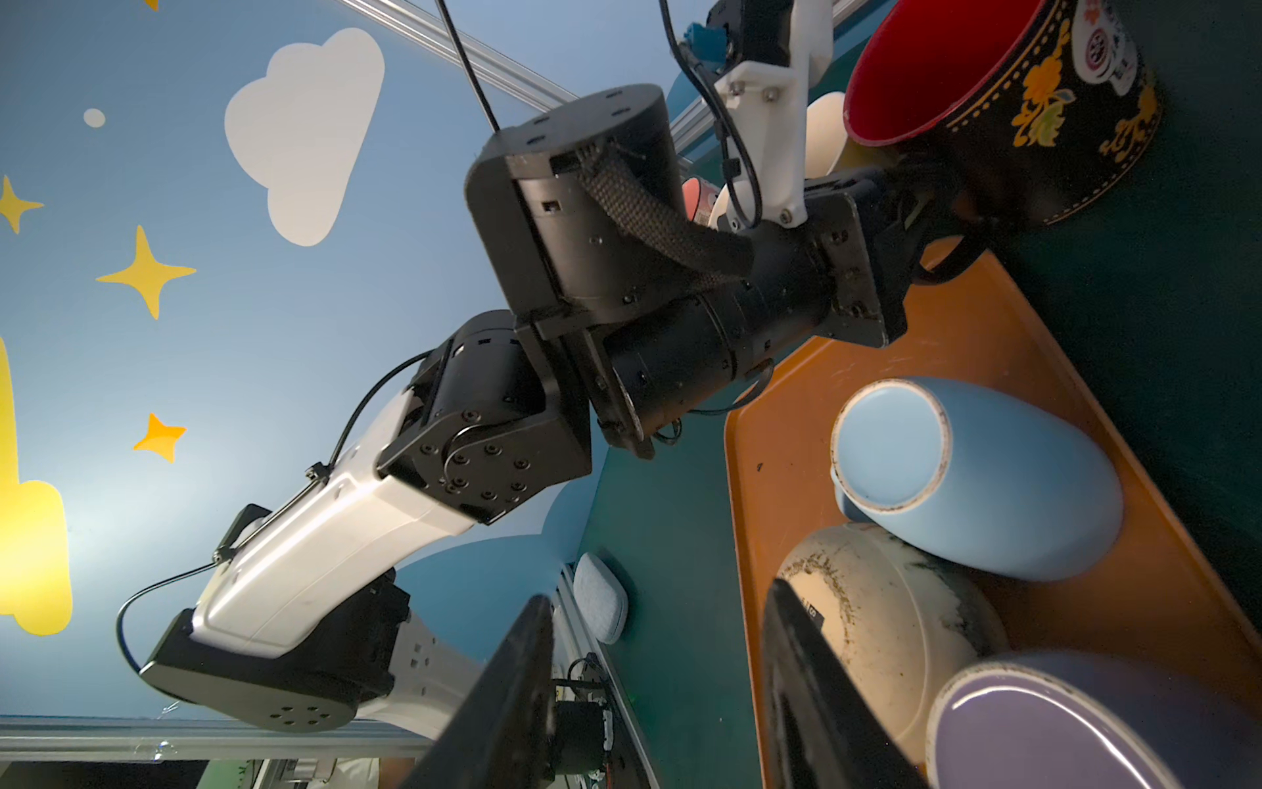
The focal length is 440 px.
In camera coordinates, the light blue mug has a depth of seventeen centimetres.
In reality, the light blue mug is seven centimetres wide.
